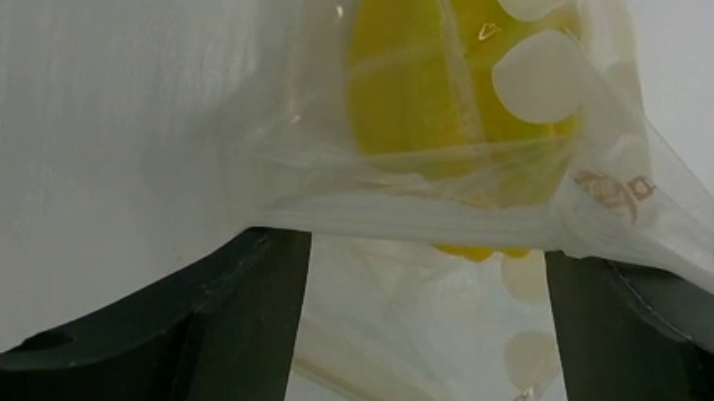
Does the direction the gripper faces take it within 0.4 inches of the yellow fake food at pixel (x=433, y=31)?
nope

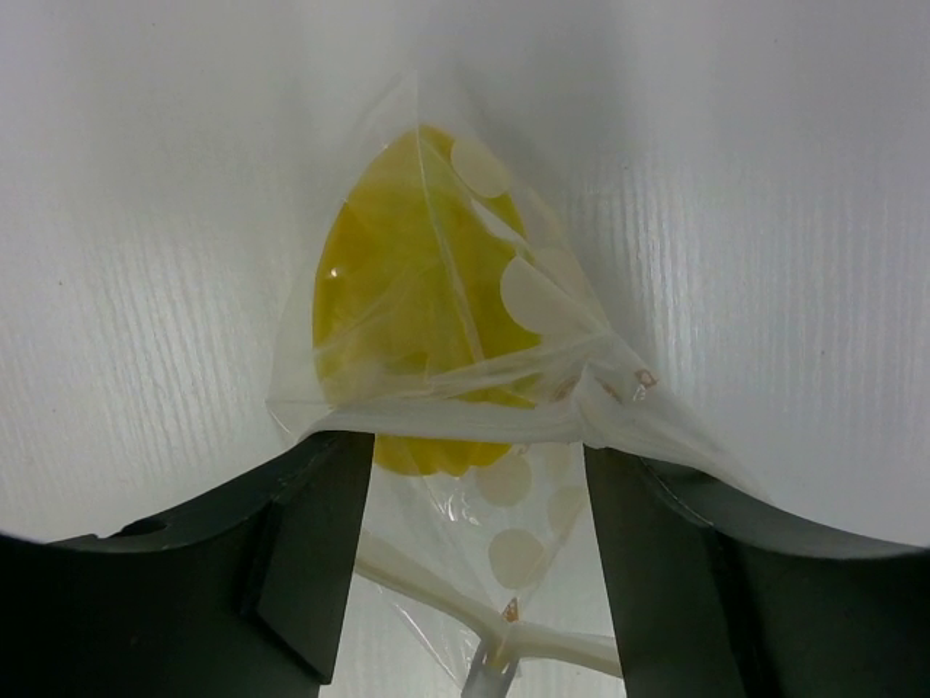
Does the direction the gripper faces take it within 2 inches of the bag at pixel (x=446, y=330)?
yep

